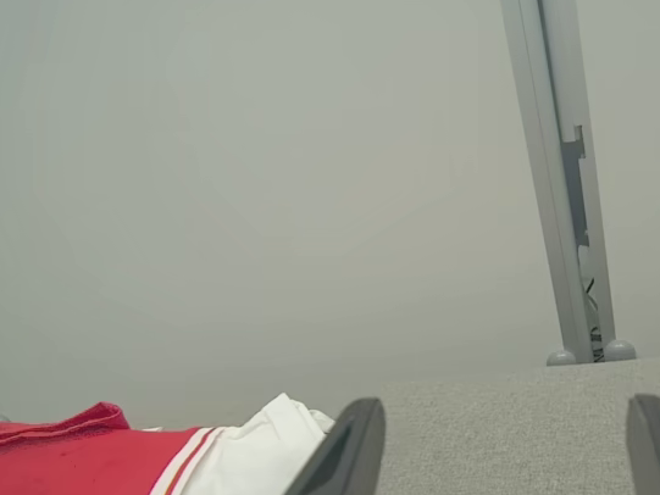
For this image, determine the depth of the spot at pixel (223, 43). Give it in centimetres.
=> 75
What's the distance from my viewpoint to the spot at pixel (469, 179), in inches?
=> 27
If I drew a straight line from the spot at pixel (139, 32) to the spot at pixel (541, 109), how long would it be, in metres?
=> 0.47
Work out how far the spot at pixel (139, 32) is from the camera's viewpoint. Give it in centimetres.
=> 79
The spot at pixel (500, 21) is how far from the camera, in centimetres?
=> 62
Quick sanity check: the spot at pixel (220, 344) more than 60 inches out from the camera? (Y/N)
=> N
